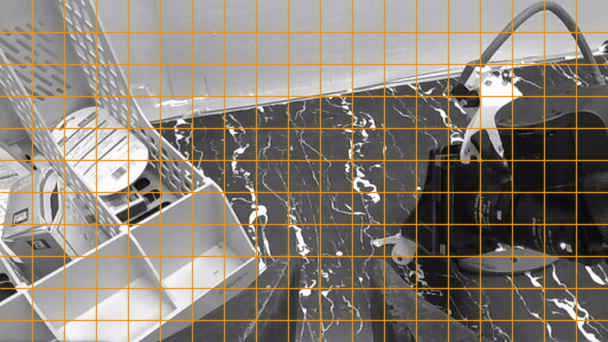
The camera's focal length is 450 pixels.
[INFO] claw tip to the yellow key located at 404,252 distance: 31.7 cm.
